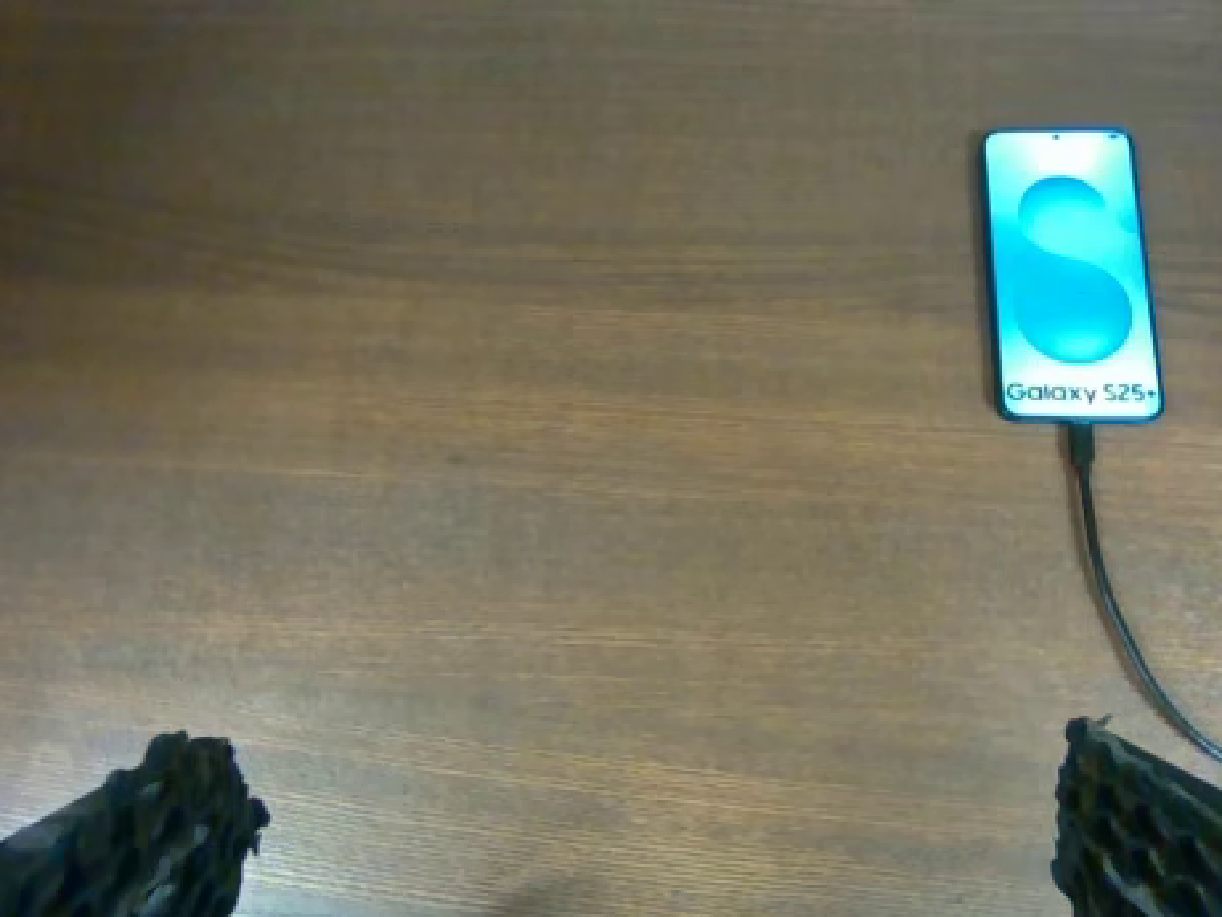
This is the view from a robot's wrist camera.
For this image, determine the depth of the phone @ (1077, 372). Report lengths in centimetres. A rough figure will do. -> 40 cm
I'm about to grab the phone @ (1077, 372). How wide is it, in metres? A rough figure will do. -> 0.08 m
